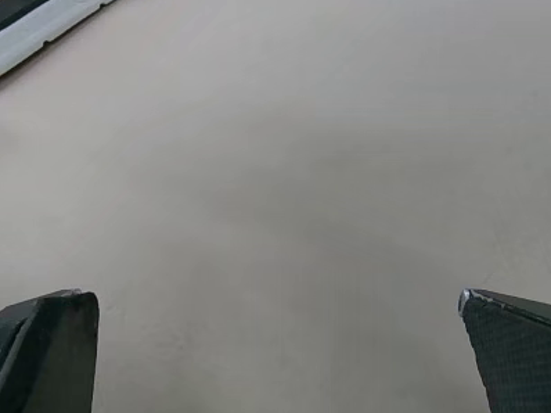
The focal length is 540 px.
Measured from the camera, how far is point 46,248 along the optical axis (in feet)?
0.67

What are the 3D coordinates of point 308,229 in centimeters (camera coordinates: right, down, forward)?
(0.9, 0.7, 16.1)

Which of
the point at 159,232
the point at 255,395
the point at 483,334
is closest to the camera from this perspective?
the point at 483,334

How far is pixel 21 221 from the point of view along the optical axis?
0.743ft

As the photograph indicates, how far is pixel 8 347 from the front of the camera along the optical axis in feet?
0.21

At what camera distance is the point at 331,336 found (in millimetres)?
132

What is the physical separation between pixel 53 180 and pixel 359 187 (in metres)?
0.15

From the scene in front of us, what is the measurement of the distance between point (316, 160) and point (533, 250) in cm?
7.3

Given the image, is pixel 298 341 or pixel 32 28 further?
pixel 32 28

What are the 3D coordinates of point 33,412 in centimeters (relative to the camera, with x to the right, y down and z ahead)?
(-2.9, 2.5, 6.1)

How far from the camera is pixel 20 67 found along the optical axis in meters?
0.37

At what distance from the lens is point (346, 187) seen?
16.8 cm

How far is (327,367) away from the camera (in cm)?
12.6

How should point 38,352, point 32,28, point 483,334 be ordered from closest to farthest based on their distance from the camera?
1. point 38,352
2. point 483,334
3. point 32,28

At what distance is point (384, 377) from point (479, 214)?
5.4 centimetres

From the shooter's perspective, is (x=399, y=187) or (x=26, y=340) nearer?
(x=26, y=340)

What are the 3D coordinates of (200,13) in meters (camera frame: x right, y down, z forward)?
(-0.044, -0.110, 0.317)

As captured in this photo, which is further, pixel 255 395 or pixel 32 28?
pixel 32 28

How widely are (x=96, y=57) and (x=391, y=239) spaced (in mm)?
252

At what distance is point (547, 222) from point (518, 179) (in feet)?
0.06

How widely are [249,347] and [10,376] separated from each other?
0.08 meters

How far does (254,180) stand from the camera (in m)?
0.19

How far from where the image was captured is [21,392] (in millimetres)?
60
